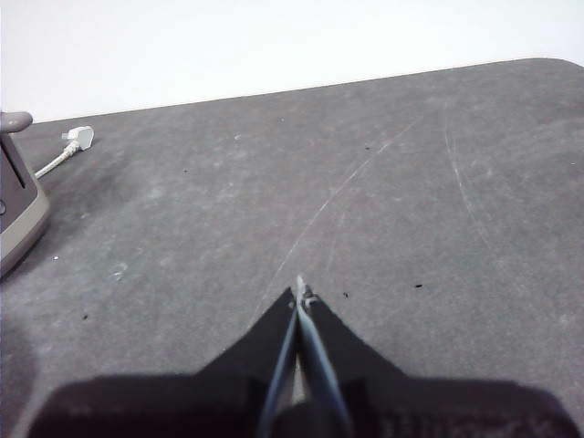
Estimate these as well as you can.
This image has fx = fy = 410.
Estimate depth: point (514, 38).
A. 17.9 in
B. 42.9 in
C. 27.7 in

C. 27.7 in

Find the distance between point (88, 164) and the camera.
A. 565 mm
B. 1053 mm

A. 565 mm

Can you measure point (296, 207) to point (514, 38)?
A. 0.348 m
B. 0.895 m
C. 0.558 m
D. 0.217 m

C. 0.558 m

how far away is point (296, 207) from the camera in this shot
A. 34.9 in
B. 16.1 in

B. 16.1 in

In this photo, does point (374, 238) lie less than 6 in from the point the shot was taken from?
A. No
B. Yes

A. No

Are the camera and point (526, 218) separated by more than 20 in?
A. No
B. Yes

A. No

